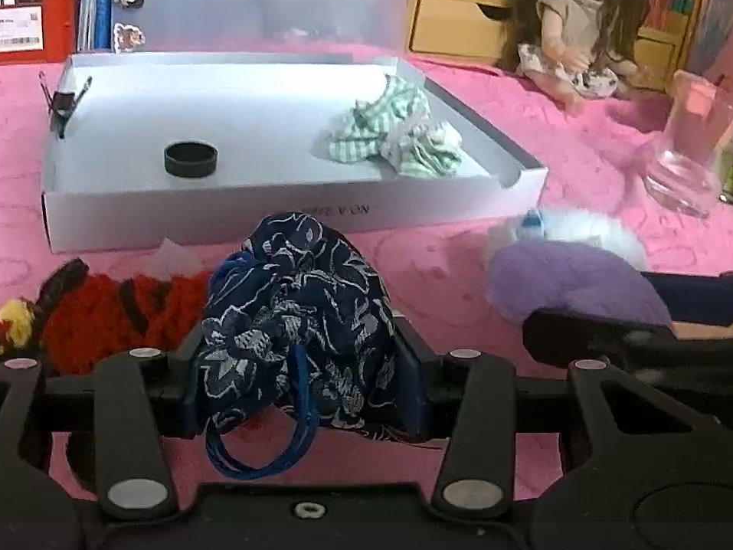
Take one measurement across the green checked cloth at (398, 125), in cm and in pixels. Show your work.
Real span ~ 7.5 cm
Edges: (349, 115), (461, 139)
Span in the image = sqrt((461 - 349)**2 + (139 - 115)**2) = 115 px
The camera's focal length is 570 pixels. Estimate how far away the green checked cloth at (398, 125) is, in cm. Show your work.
Distance from the camera = focal length * real span / span in the image = 570 * 7.5 / 115 = 37.2 cm
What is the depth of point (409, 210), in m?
0.327
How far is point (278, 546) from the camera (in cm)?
5.2
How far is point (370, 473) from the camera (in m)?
0.187
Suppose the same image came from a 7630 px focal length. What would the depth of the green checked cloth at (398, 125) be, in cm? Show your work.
Distance from the camera = focal length * real span / span in the image = 7630 * 7.5 / 115 = 497.6 cm
